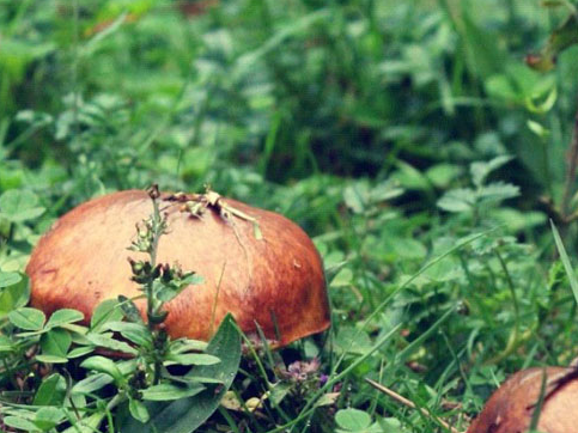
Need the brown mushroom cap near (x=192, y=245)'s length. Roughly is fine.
9 cm or so.
